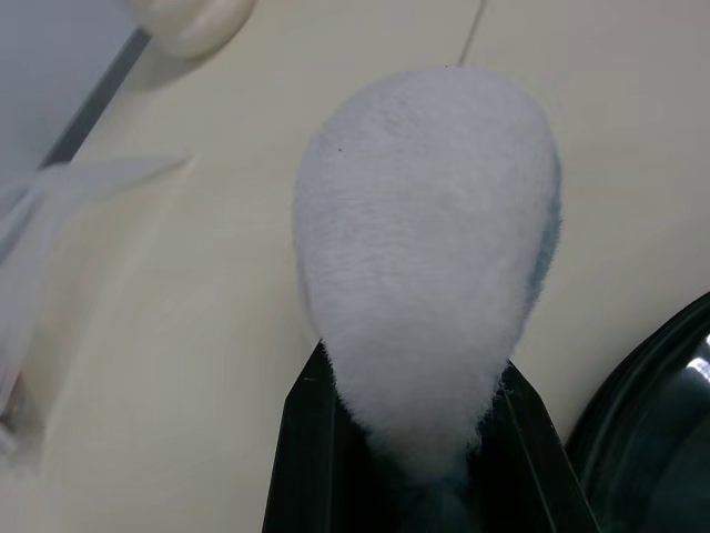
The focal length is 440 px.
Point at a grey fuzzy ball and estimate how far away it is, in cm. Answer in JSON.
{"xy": [427, 254], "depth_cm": 5.7}
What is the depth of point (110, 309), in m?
0.261
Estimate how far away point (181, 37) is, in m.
0.321
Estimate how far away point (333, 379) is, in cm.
6.6
